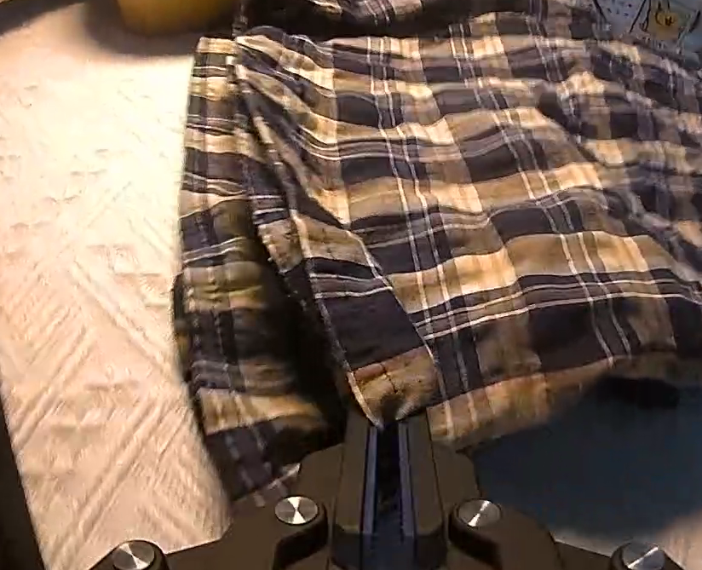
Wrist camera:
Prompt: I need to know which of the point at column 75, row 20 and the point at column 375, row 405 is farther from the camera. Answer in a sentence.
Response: The point at column 75, row 20 is more distant.

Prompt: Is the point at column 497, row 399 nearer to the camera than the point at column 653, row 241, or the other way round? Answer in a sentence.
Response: The point at column 497, row 399 is closer.

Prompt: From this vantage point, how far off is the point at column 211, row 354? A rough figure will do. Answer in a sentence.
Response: It's 14cm away.

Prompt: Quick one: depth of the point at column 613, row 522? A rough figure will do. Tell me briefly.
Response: Around 15cm.

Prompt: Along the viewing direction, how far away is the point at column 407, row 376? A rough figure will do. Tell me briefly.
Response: Depth: 12cm.

